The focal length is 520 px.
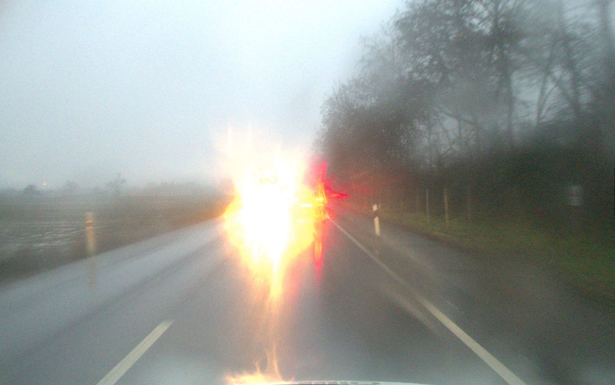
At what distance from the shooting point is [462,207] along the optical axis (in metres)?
24.2

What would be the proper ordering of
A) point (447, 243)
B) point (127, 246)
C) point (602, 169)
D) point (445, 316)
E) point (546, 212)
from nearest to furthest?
point (445, 316), point (602, 169), point (127, 246), point (546, 212), point (447, 243)

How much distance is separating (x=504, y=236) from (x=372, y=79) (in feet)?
38.0

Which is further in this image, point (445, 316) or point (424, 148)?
point (424, 148)

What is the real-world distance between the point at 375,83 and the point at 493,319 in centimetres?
2083

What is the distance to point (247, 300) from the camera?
7.29 metres

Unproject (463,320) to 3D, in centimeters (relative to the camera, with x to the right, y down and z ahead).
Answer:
(179, 148, 613)

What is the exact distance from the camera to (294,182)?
22.8 meters

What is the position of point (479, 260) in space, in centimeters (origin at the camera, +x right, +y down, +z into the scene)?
(444, 178, 1370)

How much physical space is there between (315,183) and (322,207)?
1.07 meters

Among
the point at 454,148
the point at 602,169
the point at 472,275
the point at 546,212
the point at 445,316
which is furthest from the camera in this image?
the point at 454,148

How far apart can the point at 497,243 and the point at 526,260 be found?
3024 millimetres

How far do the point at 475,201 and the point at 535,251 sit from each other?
25.3 feet

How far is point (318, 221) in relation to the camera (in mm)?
22768

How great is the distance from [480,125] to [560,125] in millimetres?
8414

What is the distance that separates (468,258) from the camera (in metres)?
13.5

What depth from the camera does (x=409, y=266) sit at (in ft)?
35.1

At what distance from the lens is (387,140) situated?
33.7 metres

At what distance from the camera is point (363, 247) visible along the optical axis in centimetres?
1442

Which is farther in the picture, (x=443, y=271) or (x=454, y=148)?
(x=454, y=148)

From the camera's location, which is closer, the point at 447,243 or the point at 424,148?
the point at 447,243

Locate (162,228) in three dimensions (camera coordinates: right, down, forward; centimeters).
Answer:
(-669, 168, 2306)

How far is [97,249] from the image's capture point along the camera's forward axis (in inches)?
576
